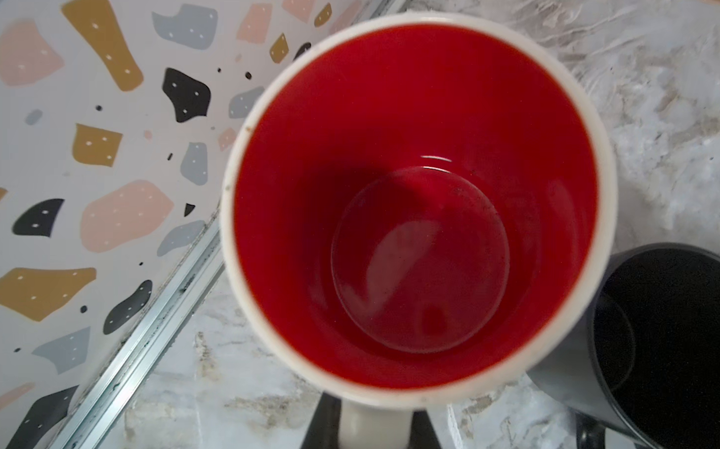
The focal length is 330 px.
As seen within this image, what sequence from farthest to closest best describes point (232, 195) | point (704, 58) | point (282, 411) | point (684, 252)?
point (704, 58), point (282, 411), point (684, 252), point (232, 195)

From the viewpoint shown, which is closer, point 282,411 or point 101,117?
point 101,117

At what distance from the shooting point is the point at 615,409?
123 millimetres

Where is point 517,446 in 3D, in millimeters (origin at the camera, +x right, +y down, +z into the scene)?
(101, 132, 209)

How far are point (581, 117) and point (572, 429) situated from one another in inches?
8.59

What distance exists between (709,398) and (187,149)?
1.124 ft

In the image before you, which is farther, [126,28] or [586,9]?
[586,9]

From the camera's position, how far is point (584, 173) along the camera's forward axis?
0.229ft

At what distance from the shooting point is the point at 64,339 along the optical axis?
25.8cm

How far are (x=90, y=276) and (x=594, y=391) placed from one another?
0.312 metres

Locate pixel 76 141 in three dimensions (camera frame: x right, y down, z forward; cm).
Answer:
(-16.1, -4.5, 19.8)

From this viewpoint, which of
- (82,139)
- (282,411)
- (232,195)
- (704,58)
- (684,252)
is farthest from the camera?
(704,58)

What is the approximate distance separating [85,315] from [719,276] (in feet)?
1.257

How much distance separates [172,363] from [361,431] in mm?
231

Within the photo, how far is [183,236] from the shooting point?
0.996 feet

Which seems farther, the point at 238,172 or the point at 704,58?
the point at 704,58

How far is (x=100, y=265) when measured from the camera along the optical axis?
9.91 inches

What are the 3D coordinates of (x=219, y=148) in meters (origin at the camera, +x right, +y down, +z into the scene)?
(-0.118, -0.061, 0.287)

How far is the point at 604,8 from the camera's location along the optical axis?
0.277m

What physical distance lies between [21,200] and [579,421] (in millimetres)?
340

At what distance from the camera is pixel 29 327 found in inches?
9.18

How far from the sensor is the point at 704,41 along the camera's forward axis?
258 millimetres

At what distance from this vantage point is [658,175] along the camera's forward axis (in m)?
0.236
